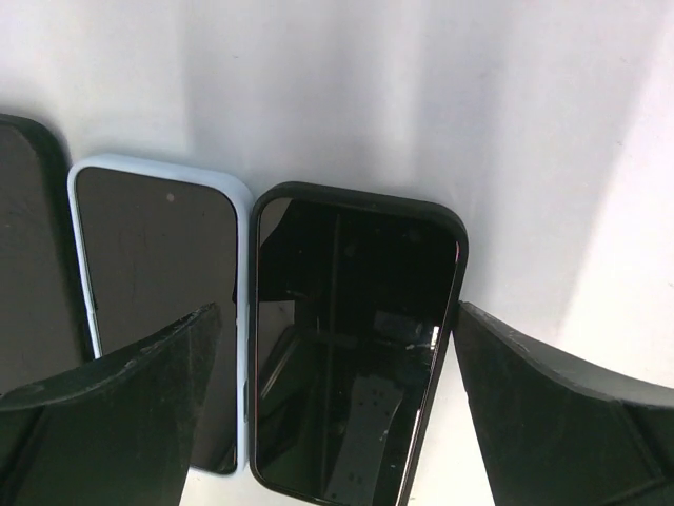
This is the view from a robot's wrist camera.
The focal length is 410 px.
What's the z-distance of the dark phone @ <356, 273> from the camera (mm)?
=> 146 mm or so.
Is my end effector aligned on the dark phone @ <356, 273> inside 30 mm? (Y/N)
=> Y
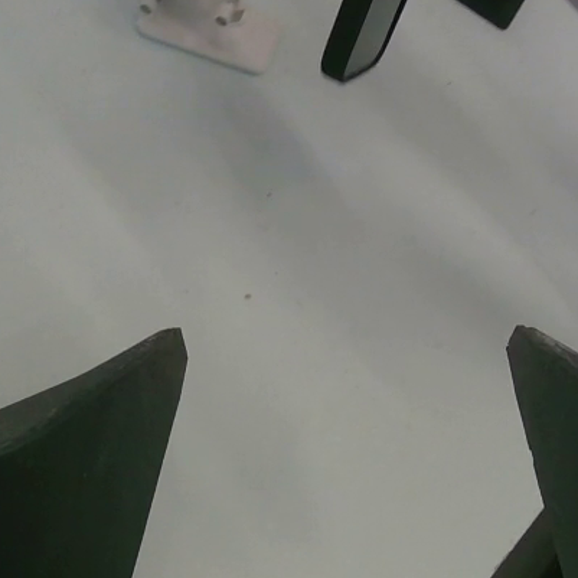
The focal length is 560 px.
What's the z-distance of the white phone stand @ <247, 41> from the camera (mm)?
=> 483 mm or so.
